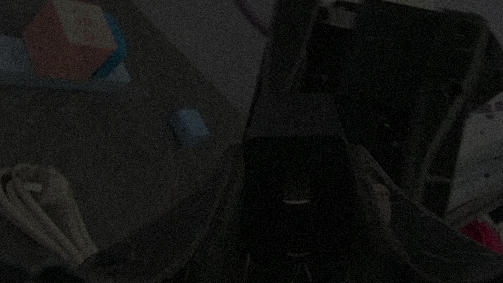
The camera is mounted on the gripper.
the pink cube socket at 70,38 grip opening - 3.1 inches
